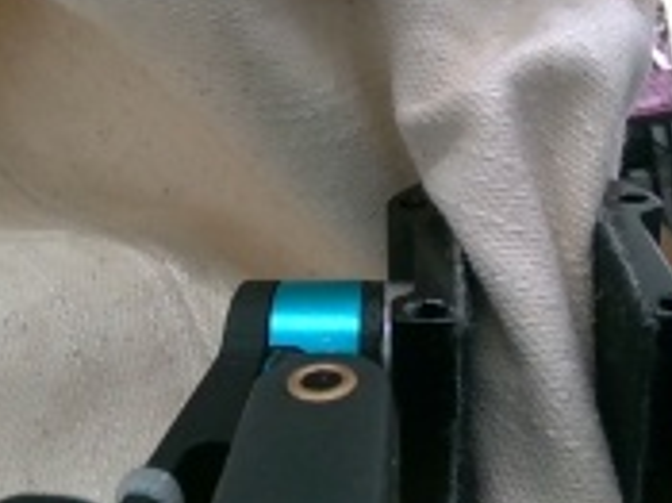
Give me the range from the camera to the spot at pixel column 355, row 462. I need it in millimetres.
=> 62 millimetres
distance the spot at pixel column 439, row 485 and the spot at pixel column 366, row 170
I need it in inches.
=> 1.9 inches
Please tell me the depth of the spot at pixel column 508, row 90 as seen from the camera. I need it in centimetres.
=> 9.4 centimetres
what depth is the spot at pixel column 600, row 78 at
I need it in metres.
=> 0.099 metres
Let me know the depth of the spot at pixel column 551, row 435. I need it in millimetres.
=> 85 millimetres
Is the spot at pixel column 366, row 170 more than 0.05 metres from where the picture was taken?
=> yes
